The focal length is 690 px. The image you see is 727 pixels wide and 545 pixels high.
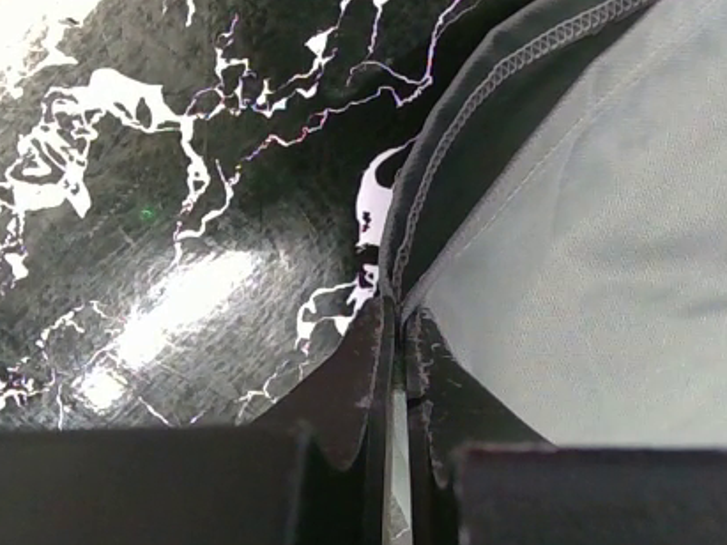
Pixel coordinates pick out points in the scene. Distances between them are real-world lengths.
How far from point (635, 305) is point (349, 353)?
0.16 m

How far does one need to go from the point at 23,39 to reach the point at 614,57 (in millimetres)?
167

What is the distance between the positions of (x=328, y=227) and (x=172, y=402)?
0.07 m

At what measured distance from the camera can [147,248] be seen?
20.6cm

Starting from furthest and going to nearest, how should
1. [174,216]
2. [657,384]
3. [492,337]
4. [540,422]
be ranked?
[657,384] → [492,337] → [174,216] → [540,422]

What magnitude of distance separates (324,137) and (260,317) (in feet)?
0.20

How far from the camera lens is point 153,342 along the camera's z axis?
21.6 cm

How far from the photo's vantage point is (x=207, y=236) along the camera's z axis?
0.685ft

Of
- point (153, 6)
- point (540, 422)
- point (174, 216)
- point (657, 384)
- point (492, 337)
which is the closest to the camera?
point (540, 422)

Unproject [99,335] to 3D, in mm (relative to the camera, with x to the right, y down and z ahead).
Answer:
(-78, 19, 212)

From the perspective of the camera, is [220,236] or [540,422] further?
[220,236]

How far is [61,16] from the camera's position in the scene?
18.1 cm

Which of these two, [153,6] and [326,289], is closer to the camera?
[153,6]

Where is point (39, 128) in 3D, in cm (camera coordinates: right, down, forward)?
(-8.7, -3.9, 18.9)

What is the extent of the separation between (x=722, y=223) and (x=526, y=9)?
0.11 metres

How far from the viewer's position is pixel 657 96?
21.8cm

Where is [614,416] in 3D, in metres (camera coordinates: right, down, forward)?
(0.093, 0.053, 0.252)

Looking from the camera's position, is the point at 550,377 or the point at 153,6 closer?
the point at 153,6

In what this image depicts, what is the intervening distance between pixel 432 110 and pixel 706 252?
0.374 feet

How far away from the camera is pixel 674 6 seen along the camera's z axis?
205 mm

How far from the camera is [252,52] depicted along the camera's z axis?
0.634 feet

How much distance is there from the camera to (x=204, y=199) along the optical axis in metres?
0.20

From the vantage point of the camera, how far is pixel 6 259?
0.20 m
